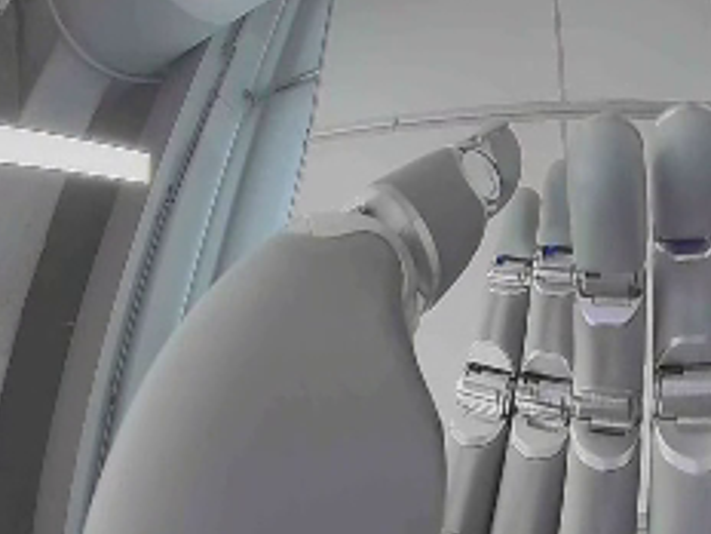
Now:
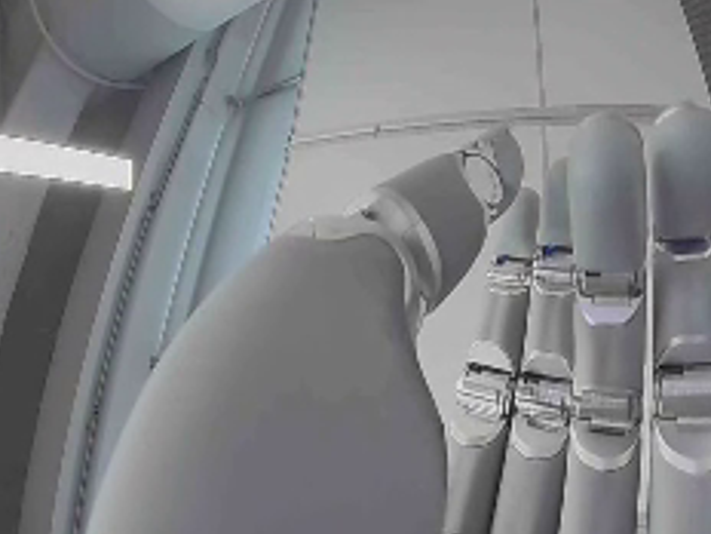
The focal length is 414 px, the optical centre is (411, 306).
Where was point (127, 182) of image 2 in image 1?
[144, 176]
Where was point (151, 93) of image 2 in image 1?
[169, 87]
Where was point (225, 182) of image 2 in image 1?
[242, 176]
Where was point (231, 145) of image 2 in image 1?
[248, 139]
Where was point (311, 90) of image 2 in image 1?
[328, 83]
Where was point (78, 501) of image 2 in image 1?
[93, 494]
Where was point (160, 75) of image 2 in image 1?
[178, 68]
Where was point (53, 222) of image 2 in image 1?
[71, 215]
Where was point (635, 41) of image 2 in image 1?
[657, 35]
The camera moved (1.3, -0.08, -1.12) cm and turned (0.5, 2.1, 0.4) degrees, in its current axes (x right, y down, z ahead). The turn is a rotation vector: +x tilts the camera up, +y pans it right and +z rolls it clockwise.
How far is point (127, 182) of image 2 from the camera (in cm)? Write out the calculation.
Match in image 1: (144, 176)
Lens distortion: too large to triangulate
Depth by eye ~ 122.0 cm
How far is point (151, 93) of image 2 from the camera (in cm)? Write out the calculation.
Match in image 1: (169, 87)
Lens distortion: too large to triangulate
Depth by eye ~ 164.7 cm
